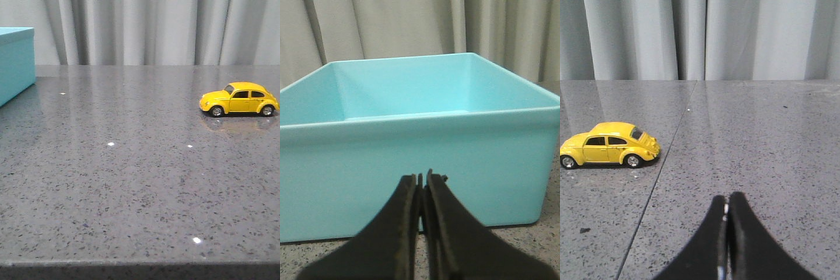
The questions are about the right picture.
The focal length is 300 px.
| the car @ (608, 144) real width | 0.05 m |
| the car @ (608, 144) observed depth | 0.32 m |
